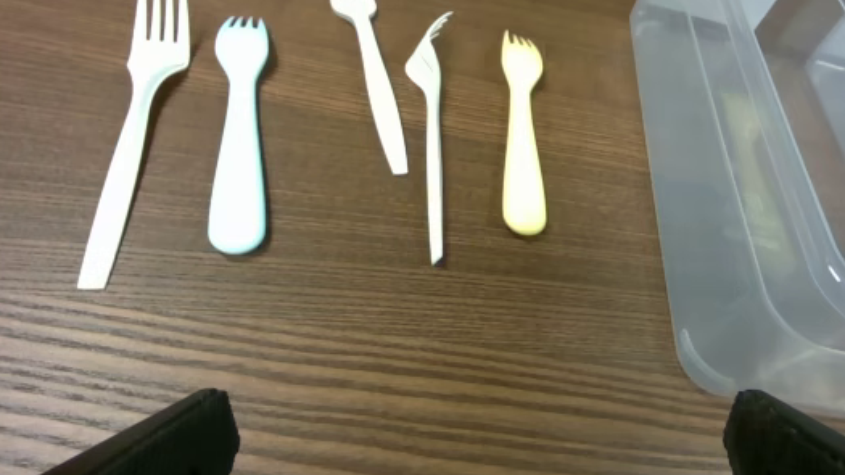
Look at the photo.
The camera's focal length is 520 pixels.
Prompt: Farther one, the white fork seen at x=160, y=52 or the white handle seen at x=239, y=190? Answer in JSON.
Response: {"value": "white fork"}

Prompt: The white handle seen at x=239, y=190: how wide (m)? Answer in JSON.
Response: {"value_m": 0.019}

